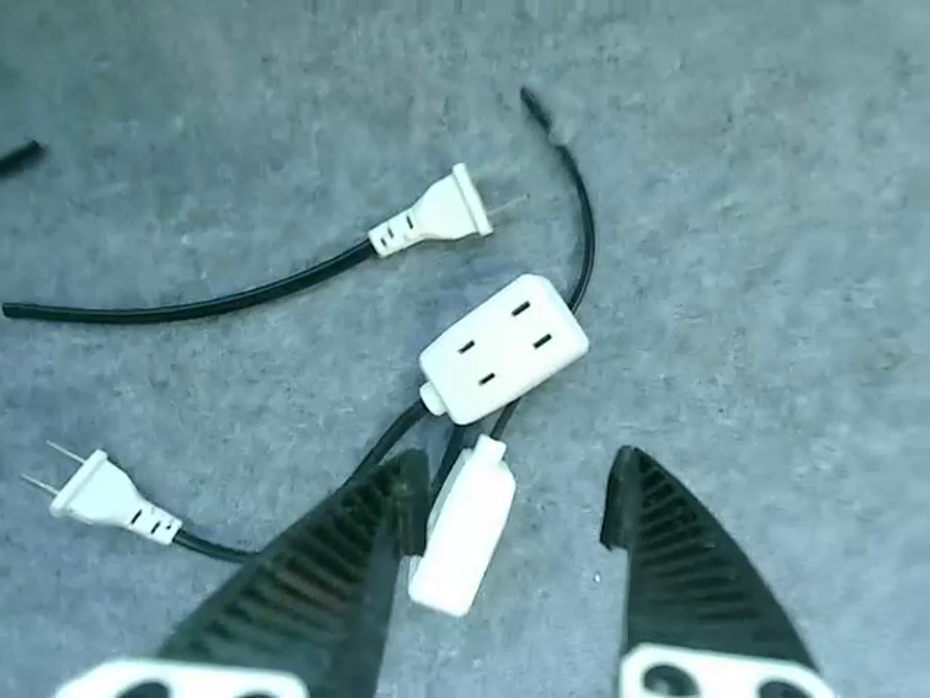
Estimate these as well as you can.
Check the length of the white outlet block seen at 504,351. 0.05 metres
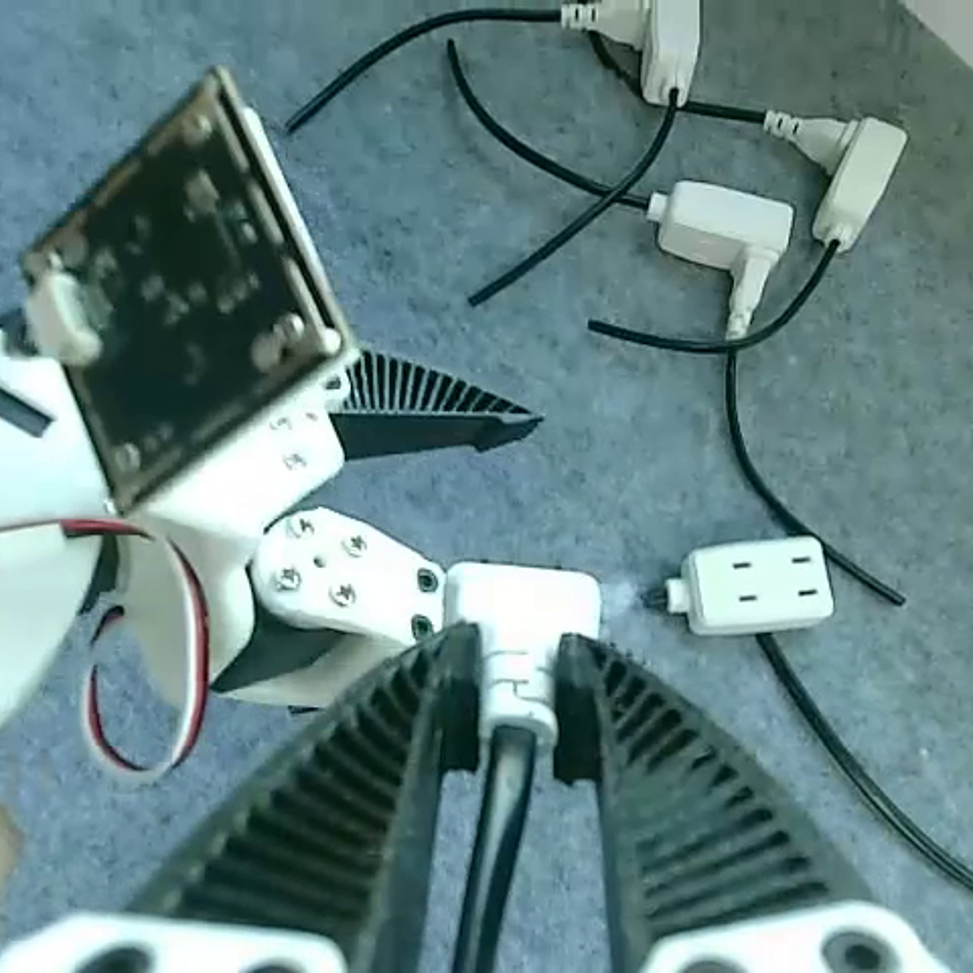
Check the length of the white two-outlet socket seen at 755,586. 0.06 metres
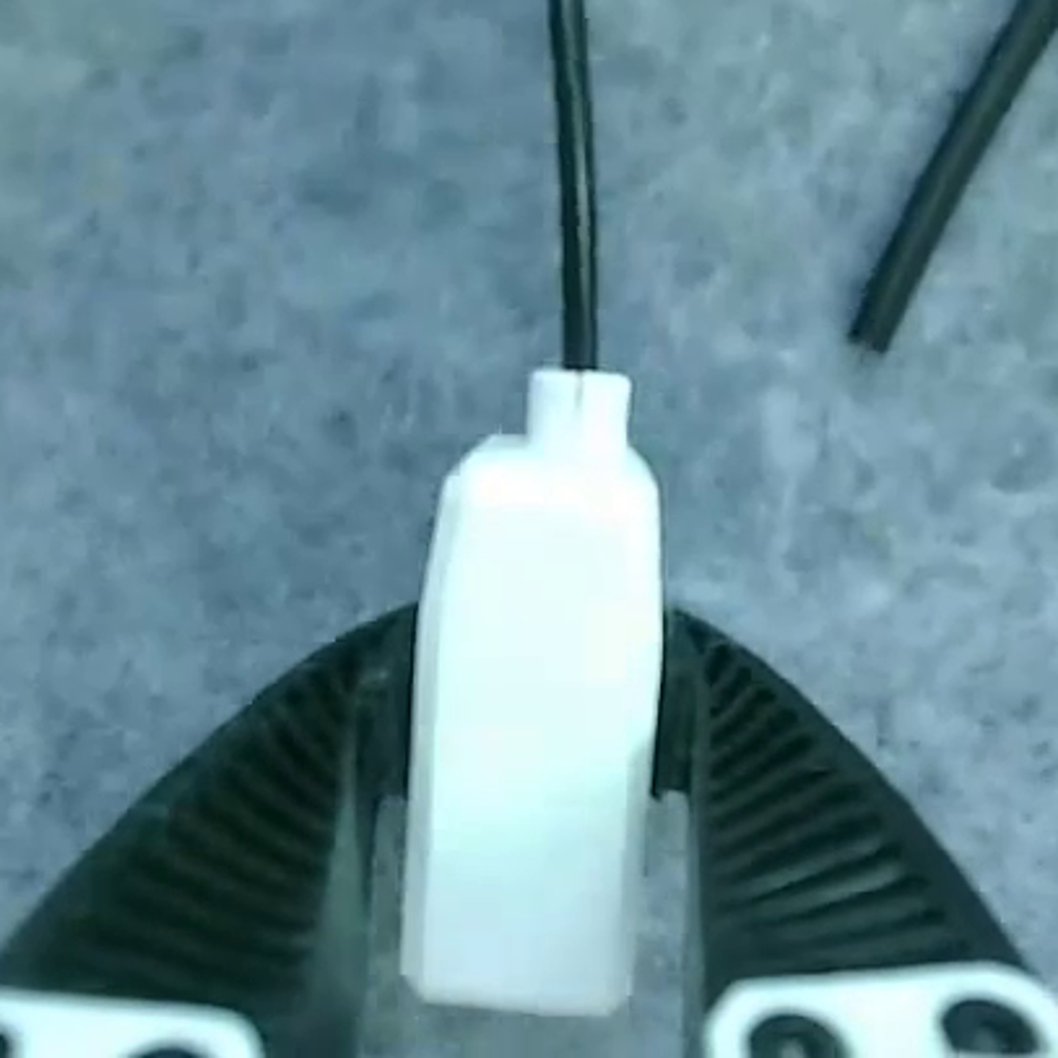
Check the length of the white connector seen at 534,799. 0.06 metres
